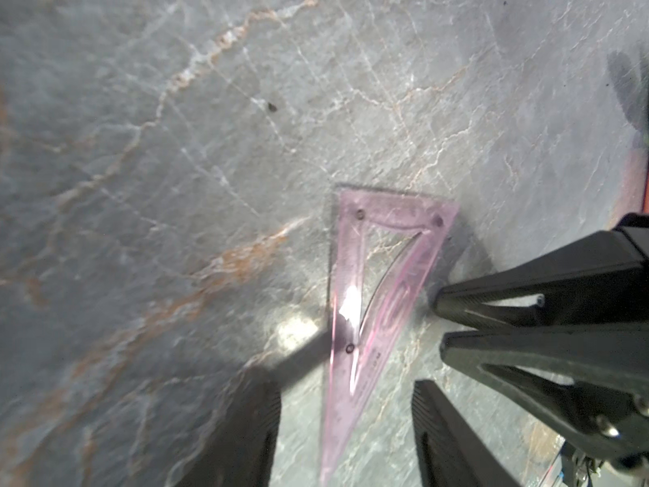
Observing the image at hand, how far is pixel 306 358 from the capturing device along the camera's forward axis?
105 mm

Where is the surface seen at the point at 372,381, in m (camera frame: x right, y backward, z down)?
(0.022, -0.123, 0.058)

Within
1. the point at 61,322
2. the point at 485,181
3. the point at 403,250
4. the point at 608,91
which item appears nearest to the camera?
the point at 61,322

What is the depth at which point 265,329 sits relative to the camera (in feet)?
0.313

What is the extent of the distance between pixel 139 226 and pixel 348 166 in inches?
2.67

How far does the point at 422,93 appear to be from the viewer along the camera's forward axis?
114 millimetres

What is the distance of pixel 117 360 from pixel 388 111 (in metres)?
0.117

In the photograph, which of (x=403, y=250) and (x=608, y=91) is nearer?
(x=403, y=250)

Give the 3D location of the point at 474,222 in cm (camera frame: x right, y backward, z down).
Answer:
(8.2, -14.3, -1.1)

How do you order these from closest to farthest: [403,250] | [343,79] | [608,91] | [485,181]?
[343,79]
[403,250]
[485,181]
[608,91]

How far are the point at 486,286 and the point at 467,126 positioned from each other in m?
0.073

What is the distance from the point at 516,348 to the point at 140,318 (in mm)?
116

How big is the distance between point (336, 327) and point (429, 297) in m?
0.054

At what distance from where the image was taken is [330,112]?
96 millimetres

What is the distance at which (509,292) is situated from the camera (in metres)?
0.109

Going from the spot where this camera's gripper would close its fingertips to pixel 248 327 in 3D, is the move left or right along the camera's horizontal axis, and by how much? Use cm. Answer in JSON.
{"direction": "left", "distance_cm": 3.1}

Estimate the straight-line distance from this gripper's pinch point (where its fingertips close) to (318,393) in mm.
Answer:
17

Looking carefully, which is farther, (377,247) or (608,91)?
(608,91)

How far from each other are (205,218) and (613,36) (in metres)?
0.318

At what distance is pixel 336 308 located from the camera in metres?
0.108

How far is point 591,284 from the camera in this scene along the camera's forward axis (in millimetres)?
99

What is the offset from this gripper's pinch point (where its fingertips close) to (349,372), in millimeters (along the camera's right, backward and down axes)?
(5, -20, 2)

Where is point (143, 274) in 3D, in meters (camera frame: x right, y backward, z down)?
(-0.049, -0.077, 0.008)

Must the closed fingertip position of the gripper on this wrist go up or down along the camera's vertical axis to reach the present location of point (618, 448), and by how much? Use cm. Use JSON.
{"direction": "down", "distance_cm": 1.7}

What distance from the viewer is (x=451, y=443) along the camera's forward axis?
64 millimetres

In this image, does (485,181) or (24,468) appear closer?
(24,468)

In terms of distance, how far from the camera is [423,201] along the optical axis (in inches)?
4.85
